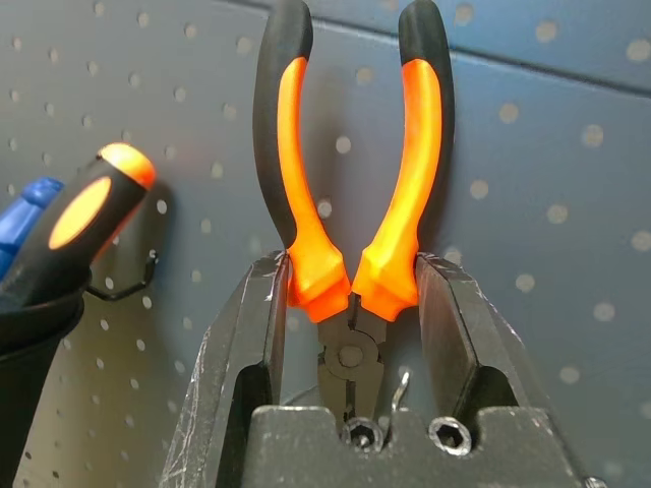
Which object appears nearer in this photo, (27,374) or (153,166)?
(27,374)

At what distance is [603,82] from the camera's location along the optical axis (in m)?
0.118

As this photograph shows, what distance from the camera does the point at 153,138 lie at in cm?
18.0

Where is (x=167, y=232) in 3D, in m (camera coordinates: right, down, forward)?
(-0.070, -0.004, 0.189)

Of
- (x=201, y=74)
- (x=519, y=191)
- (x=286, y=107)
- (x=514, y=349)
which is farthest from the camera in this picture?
(x=201, y=74)

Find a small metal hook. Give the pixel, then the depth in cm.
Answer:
(403, 384), 15.8 cm

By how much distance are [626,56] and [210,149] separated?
0.480ft

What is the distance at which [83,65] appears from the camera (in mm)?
186

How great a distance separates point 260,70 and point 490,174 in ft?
0.266

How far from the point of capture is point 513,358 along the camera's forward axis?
76 mm

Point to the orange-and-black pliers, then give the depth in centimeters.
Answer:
[416,158], 11.1 centimeters

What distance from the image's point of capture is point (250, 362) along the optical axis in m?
0.073

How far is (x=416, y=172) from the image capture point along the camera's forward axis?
0.368ft

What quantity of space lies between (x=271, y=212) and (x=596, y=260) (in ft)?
0.340

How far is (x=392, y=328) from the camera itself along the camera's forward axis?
0.518 ft

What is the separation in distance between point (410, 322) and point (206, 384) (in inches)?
4.00

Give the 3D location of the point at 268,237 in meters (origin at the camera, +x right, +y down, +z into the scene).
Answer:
(-0.021, -0.002, 0.170)

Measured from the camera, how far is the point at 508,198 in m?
0.133

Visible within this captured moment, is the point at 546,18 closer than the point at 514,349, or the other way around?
the point at 514,349
